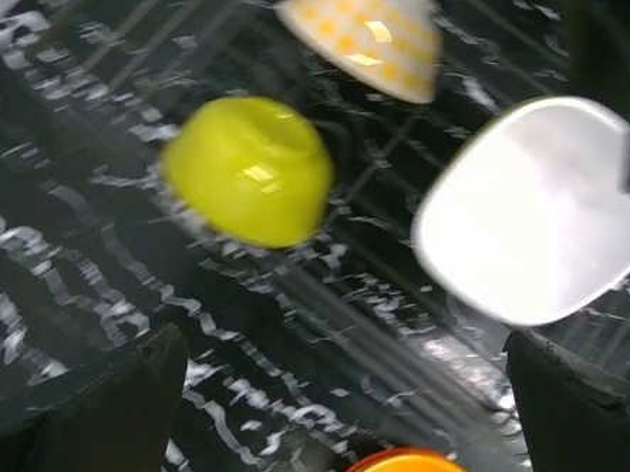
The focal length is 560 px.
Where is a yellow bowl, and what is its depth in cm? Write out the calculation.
Position in the image: (246, 161)
Opposite edges: (192, 117), (319, 222)
Span in the image = √((319 − 192)² + (222 − 117)²) = 165 px
Real span ≈ 10.5 cm
Distance = focal length × real span / span in the image = 560 × 10.5 / 165 = 35.6 cm
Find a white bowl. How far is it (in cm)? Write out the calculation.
Position in the image: (528, 228)
Opposite edges: (474, 136), (607, 289)
Span in the image = √((607 − 474)² + (289 − 136)²) = 203 px
Real span ≈ 9.7 cm
Distance = focal length × real span / span in the image = 560 × 9.7 / 203 = 26.8 cm
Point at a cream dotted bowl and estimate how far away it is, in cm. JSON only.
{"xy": [360, 14], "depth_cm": 33.8}
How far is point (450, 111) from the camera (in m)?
0.455
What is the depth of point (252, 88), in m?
0.451
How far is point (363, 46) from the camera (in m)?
0.340
